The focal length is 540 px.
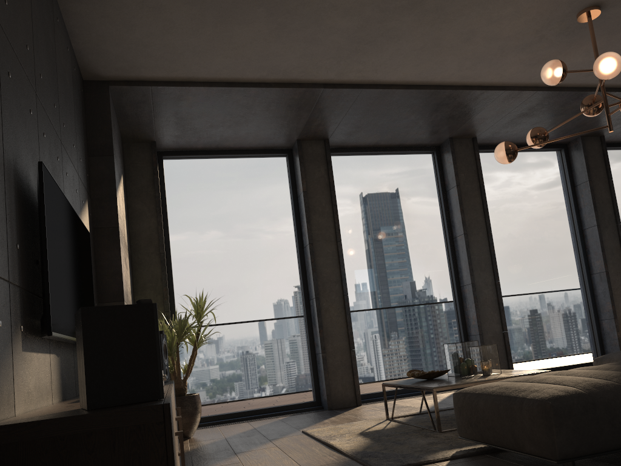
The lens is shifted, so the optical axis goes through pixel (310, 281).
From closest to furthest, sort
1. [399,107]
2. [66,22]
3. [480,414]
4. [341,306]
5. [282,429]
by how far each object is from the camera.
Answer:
[480,414], [66,22], [282,429], [399,107], [341,306]

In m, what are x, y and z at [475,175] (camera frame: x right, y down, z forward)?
(2.03, -1.30, 6.56)

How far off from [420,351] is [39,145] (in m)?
4.81

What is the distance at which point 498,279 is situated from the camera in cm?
639

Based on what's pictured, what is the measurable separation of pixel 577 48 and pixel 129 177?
14.6ft

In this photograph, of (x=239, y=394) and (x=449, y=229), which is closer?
(x=239, y=394)

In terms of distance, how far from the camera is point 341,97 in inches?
203

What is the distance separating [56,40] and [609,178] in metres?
6.63

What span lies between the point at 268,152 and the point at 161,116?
145 cm

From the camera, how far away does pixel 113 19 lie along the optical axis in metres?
3.69

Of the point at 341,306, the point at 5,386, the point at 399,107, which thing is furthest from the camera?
the point at 341,306

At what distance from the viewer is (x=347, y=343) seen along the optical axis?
5.85 meters

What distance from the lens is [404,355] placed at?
6281mm

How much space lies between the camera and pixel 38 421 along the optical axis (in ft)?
5.00

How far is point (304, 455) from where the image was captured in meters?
3.41

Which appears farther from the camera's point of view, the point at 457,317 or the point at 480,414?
the point at 457,317

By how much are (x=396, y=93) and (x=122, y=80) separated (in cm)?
252

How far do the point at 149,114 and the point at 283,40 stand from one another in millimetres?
1584

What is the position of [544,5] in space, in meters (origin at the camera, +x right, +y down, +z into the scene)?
(1.80, -2.12, 4.11)

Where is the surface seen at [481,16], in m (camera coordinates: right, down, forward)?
(1.33, -2.06, 4.15)

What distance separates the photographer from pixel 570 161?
7.21m

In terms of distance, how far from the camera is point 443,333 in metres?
6.44

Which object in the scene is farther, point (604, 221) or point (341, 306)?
point (604, 221)
